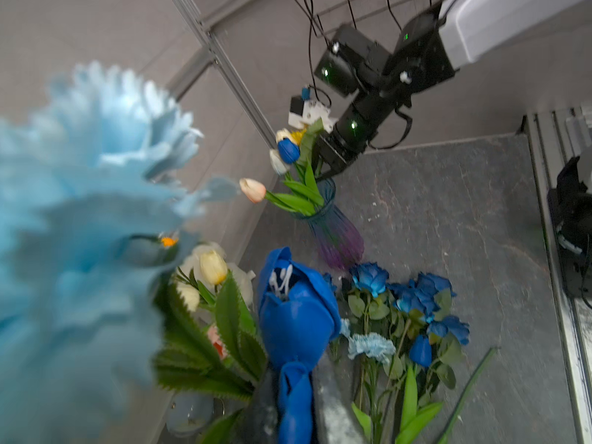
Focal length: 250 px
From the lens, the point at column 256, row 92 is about 79.1 centimeters away.
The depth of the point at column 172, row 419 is 49.4 centimeters.
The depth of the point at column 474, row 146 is 60.7 centimeters.
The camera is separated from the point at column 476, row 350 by 41.1 centimeters.
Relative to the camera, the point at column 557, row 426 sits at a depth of 33.3 centimeters.
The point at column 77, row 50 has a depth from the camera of 47.8 centimeters.
